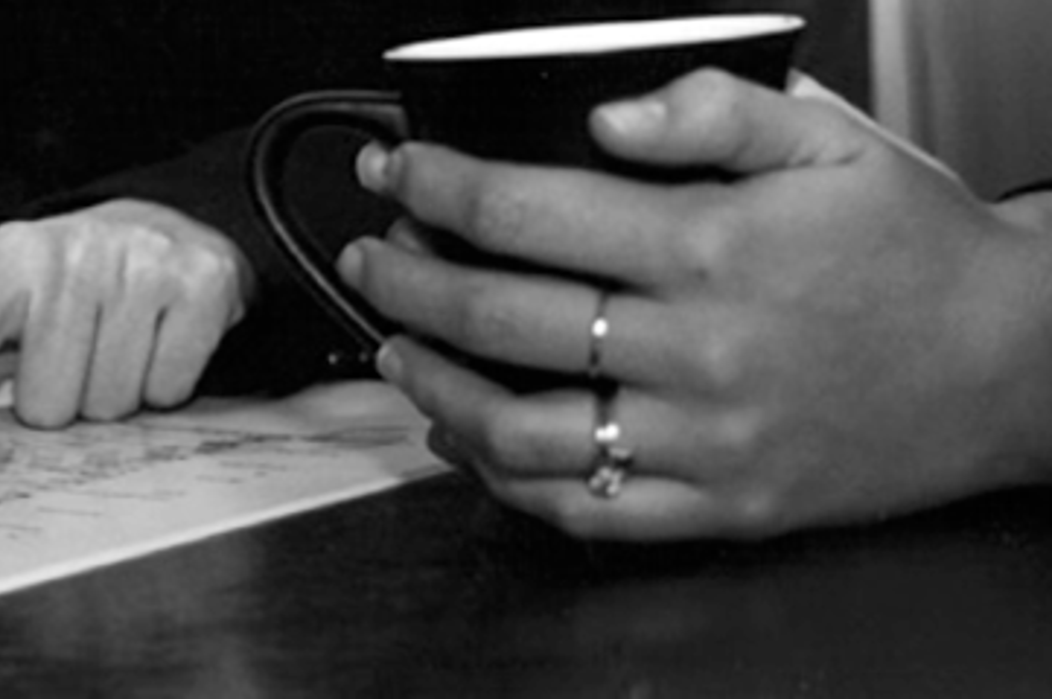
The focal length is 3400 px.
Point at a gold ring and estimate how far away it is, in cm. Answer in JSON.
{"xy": [607, 447], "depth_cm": 75.1}
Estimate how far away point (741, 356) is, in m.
0.757
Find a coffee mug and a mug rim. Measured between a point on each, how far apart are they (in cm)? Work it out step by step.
Coffee mug: pixel (499, 109), depth ≈ 73.7 cm
Mug rim: pixel (595, 39), depth ≈ 81.6 cm
Offset across the image ≈ 3.1 cm
Depth offset = 81.6 - 73.7 = 7.9 cm
Distance = √(offset across the image² + depth offset²) = √(3.1² + 7.9²) = 8.5 cm
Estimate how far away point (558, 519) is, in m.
0.757
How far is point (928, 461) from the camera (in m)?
0.774
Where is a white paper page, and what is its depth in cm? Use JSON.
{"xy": [39, 487], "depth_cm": 85.4}
